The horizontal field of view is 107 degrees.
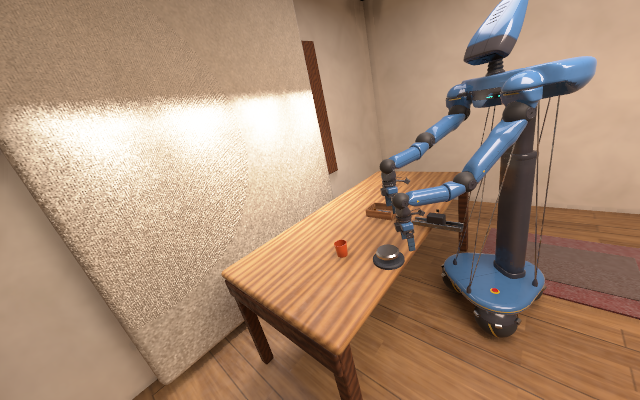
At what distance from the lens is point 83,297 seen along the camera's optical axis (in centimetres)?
138.1

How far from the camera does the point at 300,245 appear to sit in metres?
1.473

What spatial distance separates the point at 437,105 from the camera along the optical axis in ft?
9.709

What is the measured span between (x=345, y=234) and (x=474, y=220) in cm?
202.5

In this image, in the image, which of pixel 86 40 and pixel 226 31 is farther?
pixel 226 31

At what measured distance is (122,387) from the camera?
1556mm

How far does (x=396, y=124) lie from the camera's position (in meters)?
3.395

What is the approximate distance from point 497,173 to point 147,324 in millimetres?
3635

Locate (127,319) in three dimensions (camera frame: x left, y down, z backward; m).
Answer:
(1.115, 0.692, -1.366)

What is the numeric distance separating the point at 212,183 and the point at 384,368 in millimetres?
1632

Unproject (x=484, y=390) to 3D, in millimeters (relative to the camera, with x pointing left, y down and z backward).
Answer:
(-863, 999, -1238)

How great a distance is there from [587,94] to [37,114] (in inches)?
153.21

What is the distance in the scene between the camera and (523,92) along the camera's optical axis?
3.118 ft

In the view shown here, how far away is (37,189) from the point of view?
1.081 m

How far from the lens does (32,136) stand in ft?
3.456

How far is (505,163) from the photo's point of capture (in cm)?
135.2

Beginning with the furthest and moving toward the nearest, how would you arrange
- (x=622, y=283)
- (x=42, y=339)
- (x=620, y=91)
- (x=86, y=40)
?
(x=620, y=91) > (x=622, y=283) > (x=42, y=339) > (x=86, y=40)

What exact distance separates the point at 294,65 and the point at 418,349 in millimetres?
2368

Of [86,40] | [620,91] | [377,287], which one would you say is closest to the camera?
[377,287]

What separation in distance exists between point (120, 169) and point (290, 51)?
62.03 inches

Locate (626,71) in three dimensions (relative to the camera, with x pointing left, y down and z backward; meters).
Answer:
(-2.543, -1.066, -1.957)

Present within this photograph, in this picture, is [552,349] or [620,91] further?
[620,91]

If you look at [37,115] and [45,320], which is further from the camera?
[45,320]
